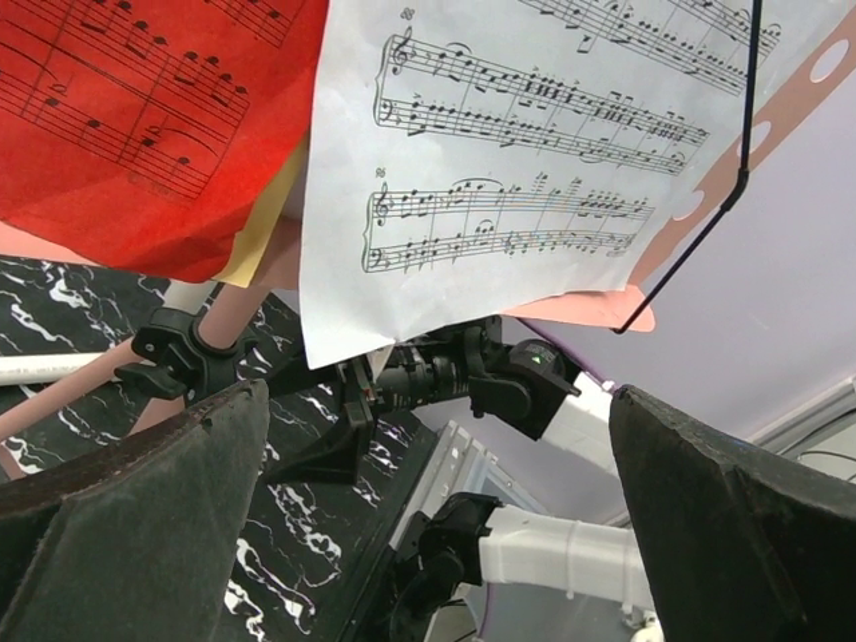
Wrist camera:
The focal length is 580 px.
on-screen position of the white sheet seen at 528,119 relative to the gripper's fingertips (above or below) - Above.
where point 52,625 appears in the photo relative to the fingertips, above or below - Below.
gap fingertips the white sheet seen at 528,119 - 0.101 m.
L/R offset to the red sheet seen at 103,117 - Left 0.074 m.
